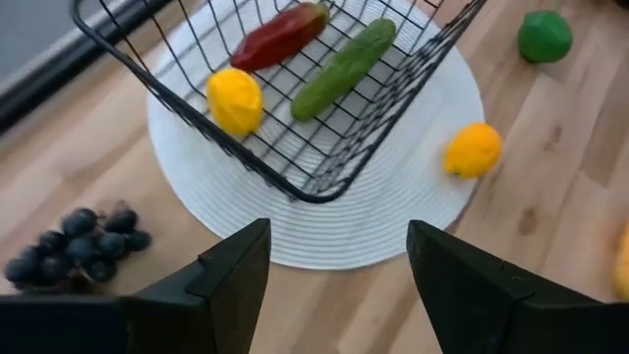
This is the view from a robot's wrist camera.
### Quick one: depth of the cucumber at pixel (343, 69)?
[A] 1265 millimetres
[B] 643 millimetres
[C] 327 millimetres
[C]

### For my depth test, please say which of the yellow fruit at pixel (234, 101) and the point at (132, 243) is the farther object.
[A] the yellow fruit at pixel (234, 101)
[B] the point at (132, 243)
[A]

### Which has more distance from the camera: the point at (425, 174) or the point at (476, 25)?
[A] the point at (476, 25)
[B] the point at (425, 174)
[A]

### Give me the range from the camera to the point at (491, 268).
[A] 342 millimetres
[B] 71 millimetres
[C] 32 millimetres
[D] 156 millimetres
[B]

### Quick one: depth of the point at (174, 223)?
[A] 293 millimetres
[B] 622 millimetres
[A]

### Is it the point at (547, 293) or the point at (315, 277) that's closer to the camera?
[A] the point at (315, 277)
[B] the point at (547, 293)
[B]

